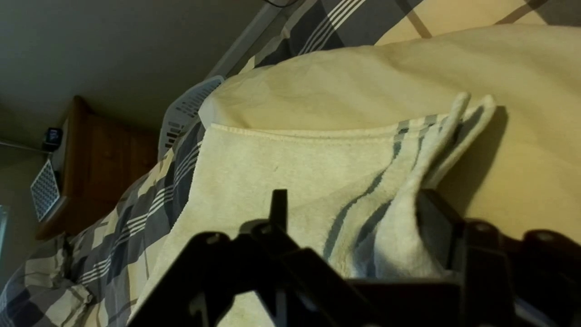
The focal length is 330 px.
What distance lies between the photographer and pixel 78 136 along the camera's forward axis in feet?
5.44

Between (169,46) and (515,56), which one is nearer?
(515,56)

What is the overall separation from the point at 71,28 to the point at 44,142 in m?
0.59

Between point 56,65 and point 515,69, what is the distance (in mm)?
1953

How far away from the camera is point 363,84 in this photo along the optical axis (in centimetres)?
31.1

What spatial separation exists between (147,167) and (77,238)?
0.82 m

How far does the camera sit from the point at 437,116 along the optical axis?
0.24 metres

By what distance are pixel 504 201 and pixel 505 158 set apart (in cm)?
2.7

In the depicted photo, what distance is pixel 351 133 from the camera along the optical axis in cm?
29.6

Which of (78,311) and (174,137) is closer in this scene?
(78,311)

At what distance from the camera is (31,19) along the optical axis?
4.730 ft

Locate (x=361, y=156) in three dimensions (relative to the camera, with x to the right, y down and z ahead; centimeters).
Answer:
(5.8, -0.8, 27.8)

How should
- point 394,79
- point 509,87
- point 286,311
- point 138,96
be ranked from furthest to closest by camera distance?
point 138,96
point 394,79
point 509,87
point 286,311

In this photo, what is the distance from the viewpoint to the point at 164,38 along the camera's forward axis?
1.73 m

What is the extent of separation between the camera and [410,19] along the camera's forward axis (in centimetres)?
36.1

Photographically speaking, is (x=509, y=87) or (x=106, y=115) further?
(x=106, y=115)

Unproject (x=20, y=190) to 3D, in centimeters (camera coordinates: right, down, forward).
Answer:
(-135.8, 12.5, 166.4)

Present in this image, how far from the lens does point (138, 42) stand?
5.543 feet

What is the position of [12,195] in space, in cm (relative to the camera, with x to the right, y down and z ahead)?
(-137.1, 14.4, 162.7)

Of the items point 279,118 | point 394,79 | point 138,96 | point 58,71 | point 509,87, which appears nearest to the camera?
point 509,87

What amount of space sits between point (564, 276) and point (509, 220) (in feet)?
0.32

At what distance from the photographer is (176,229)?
39.2 centimetres

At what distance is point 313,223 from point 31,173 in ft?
6.65
